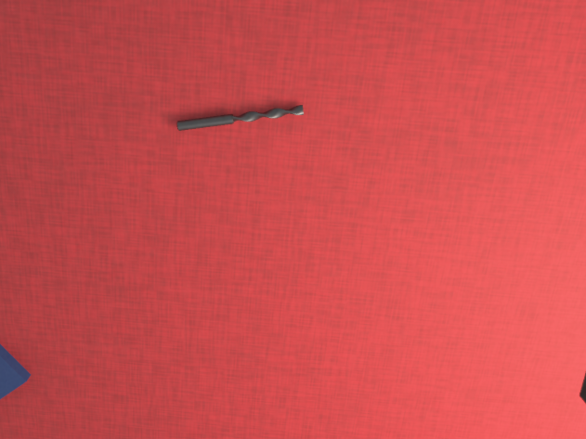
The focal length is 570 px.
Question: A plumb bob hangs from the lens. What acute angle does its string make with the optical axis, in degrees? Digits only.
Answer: 21

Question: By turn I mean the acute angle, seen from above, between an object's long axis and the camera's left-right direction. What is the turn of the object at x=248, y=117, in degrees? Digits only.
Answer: 6

